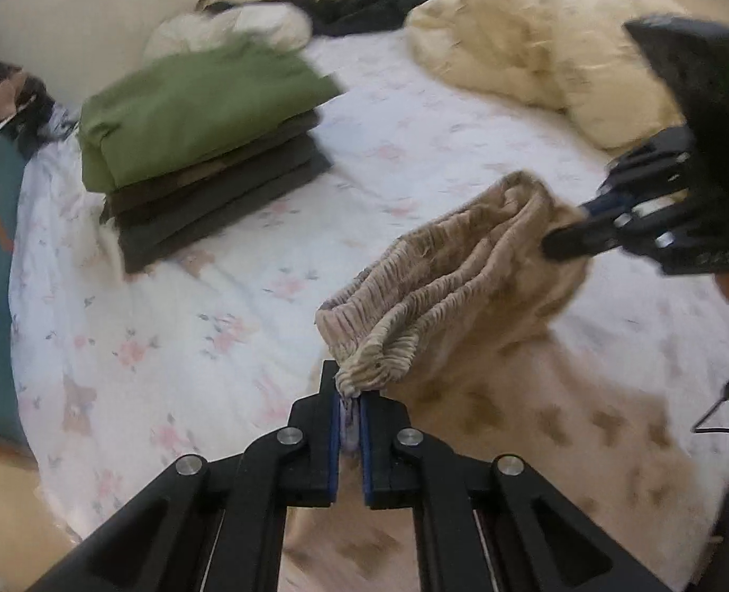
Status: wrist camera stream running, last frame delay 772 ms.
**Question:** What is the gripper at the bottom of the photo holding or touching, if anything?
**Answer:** It is pinching the gathered edge of a tan piece of fabric with brown spots.

**Question:** Is it the case that the spot at pixel (362, 264) lies farther from the camera than the bedsheet at (197, 322)? Format: JSON
**Answer:** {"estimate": true}

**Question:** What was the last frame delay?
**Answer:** 772 ms

**Question:** I need to know which of the spot at pixel (196, 180) and the spot at pixel (534, 359) is farther from the camera. Format: JSON
**Answer:** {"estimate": "spot at pixel (196, 180)"}

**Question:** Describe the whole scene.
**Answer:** Two black grippers are holding a tan, brown-spotted piece of fabric by its gathered edge over a white sheet with a pale floral pattern. A neat stack of folded cloth, green on top and darker below, sits at the upper left. More bunched, cream-coloured fabric lies at the upper right.

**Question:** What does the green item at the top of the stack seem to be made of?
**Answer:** Fabric

